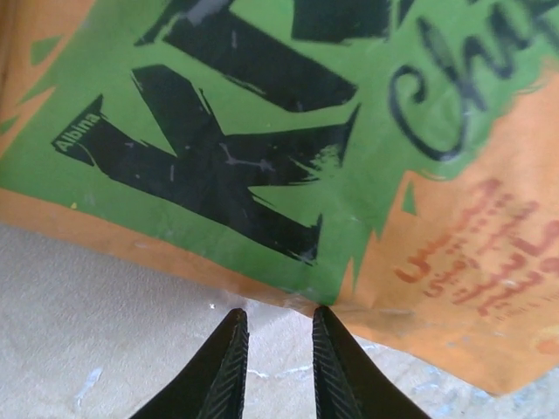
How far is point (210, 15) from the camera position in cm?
7.2

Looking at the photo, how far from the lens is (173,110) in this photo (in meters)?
0.079

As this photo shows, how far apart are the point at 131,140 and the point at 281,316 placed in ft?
0.221

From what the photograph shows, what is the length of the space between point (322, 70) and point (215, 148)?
31mm

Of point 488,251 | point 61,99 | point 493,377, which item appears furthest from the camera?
point 493,377

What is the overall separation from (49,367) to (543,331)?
162 millimetres

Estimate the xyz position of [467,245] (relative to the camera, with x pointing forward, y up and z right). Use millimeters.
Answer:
(99, -11, 56)

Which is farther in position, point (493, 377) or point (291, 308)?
point (493, 377)

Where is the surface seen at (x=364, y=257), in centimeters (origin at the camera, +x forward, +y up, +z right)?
(9.7, -1.4, 2.5)

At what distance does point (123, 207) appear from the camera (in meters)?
0.087

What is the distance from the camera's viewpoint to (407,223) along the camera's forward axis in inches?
3.75

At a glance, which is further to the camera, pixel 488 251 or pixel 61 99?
pixel 488 251

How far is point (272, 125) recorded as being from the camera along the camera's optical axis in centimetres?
8.2

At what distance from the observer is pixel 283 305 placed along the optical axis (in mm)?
103

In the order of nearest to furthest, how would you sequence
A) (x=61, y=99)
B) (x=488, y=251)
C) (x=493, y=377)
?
1. (x=61, y=99)
2. (x=488, y=251)
3. (x=493, y=377)

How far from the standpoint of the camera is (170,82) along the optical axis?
0.251 feet

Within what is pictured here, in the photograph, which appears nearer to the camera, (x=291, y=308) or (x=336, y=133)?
(x=336, y=133)

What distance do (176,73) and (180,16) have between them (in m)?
0.012

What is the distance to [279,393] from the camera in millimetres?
118

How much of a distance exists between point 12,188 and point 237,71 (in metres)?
0.061

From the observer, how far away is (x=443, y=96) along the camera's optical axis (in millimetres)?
83

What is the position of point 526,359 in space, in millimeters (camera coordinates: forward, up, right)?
(122, -55, 91)
